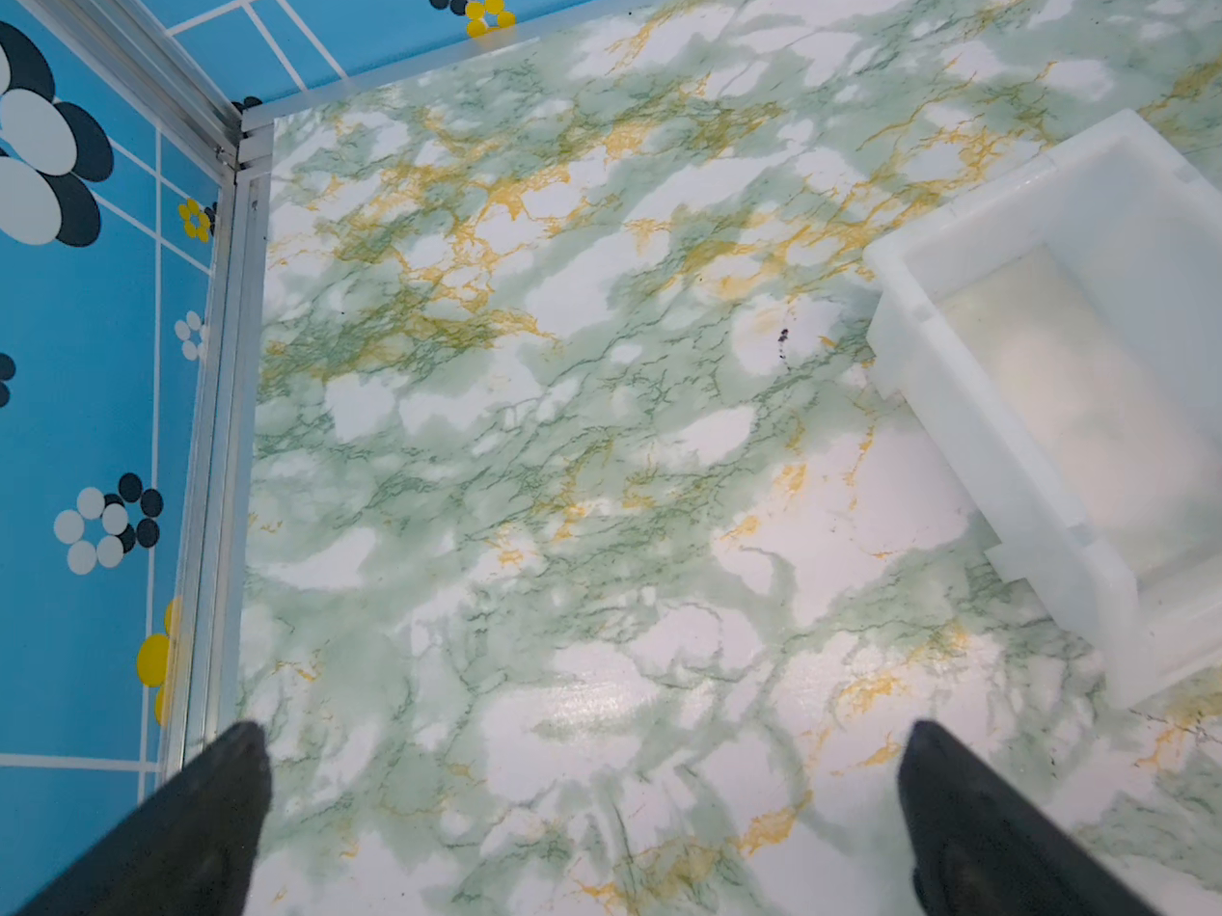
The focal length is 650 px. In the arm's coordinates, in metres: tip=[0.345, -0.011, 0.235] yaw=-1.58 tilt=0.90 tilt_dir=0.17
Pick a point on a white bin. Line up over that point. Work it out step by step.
White bin: at (1190, 443)
Going straight down, the gripper lands at: (673, 713)
Offset right in the picture ≈ 0.236 m
Offset up in the picture ≈ 0.101 m
Picture right, in the arm's axes = (cos(yaw), sin(yaw)) = (cos(-1.58), sin(-1.58)) = (-0.009, -1.000)
Picture up, in the arm's axes = (-sin(yaw), cos(yaw)) = (1.000, -0.009)
Move = offset right · picture right + offset up · picture up = 0.236 · (-0.009, -1.000) + 0.101 · (1.000, -0.009) = (0.099, -0.237) m
New position = tip + move = (0.345, -0.011) + (0.099, -0.237) = (0.444, -0.248) m
Length of the move = √(0.099² + (-0.237)²) = 0.257 m
Lined up before moving (within 0.02 m)? 0.257 ≥ 0.02, so no
